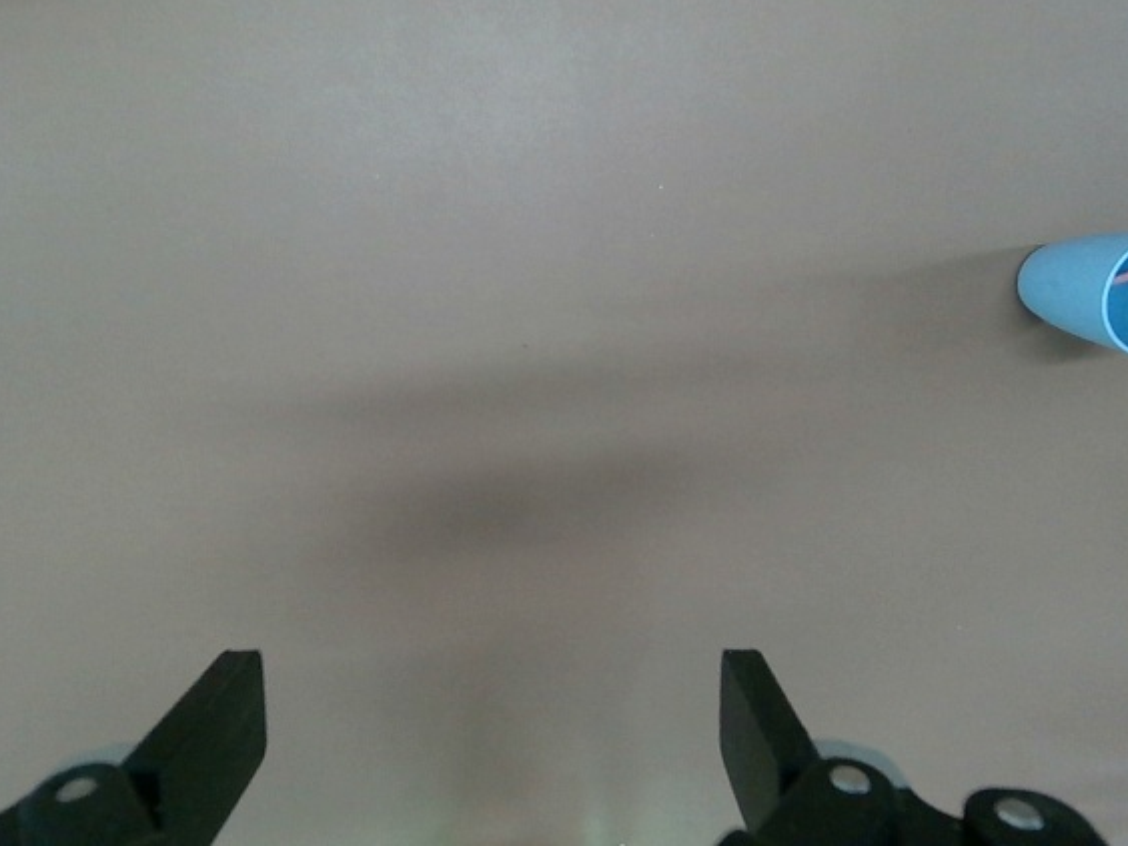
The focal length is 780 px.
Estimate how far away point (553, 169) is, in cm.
52.8
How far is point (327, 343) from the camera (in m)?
0.549
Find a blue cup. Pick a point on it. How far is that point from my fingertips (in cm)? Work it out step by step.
Where the fingertips would meet: pixel (494, 667), depth ≈ 16.4 cm
Blue cup: pixel (1104, 289), depth ≈ 46.7 cm
Forward = object depth - fingertip depth = 46.7 - 16.4 = 30.3 cm
Right of the fingertips ≈ 35.2 cm
Down from the fingertips ≈ -11.3 cm
Straight-line distance = √(forward² + right² + down²) = √(30.3² + 35.2² + (-11.3)²) = 47.8 cm
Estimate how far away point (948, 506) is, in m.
0.593
